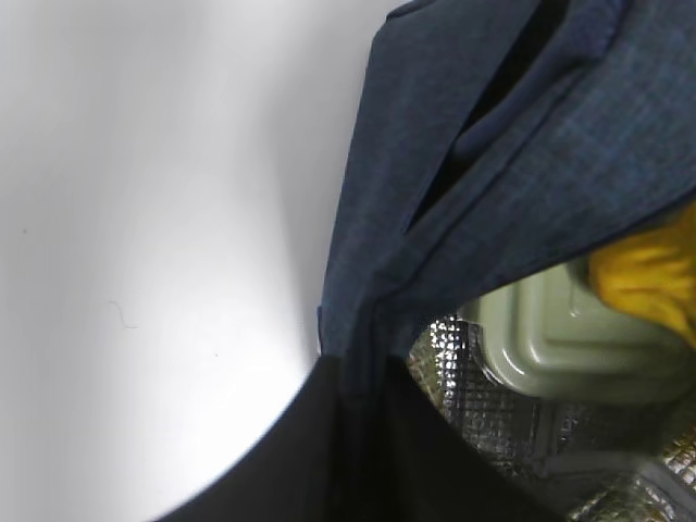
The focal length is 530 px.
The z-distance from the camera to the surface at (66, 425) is 9.3 in.
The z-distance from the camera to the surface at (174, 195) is 9.6 in.
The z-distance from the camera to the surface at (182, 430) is 9.7 in.
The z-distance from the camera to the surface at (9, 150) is 9.0 in.
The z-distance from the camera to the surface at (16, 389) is 9.1 in.
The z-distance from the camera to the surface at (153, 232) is 9.5 in.
